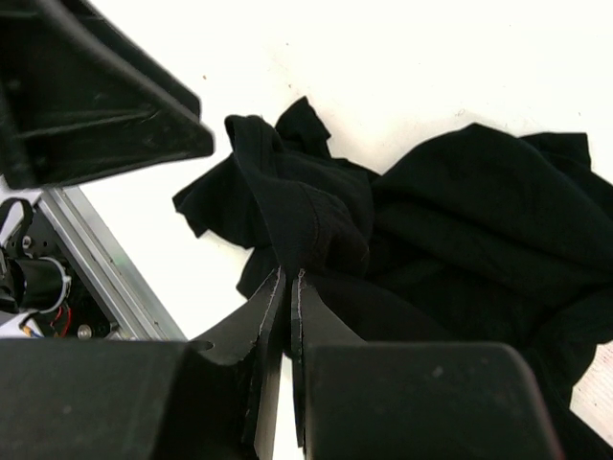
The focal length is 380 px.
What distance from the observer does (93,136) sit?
0.16 meters

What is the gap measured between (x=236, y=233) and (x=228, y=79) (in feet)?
0.58

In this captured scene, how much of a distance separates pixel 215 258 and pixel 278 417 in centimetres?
32.0

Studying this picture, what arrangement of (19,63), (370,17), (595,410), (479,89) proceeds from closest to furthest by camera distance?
1. (19,63)
2. (595,410)
3. (479,89)
4. (370,17)

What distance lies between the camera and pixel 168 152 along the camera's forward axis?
175 mm

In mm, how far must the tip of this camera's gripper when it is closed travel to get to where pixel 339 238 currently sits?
33

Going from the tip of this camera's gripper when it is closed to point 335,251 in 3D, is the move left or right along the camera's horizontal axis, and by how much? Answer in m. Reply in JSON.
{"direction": "right", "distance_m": 0.020}

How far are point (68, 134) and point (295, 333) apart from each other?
13.1cm

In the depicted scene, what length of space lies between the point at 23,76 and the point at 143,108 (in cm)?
4.1

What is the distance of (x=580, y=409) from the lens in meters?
0.29

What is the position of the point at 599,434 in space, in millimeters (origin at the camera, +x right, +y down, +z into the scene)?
(209, 142, 265)

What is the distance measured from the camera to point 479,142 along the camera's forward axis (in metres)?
0.27

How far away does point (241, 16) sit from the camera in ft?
1.36

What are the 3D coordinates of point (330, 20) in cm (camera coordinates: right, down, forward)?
(2.5, -22.1, 38.2)

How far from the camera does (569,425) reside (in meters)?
0.27

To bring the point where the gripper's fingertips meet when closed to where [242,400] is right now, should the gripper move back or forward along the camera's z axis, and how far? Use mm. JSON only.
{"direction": "back", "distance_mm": 96}

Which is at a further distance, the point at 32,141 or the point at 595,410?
the point at 595,410

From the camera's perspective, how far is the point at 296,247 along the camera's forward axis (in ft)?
0.46

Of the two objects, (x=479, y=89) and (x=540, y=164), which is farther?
(x=479, y=89)

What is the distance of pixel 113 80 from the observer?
14.8 centimetres

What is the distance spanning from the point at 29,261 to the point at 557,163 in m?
0.52

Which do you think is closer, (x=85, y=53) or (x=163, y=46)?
(x=85, y=53)

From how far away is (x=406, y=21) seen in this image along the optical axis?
35.8 centimetres

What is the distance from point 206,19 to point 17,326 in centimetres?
44.8

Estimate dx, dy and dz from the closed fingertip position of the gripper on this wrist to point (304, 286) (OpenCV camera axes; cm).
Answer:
(0.5, 0.0, -2.7)

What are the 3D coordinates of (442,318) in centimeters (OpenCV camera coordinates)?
(11.6, 7.1, 31.9)

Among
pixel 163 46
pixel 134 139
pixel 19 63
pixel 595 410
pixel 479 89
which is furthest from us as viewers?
pixel 163 46
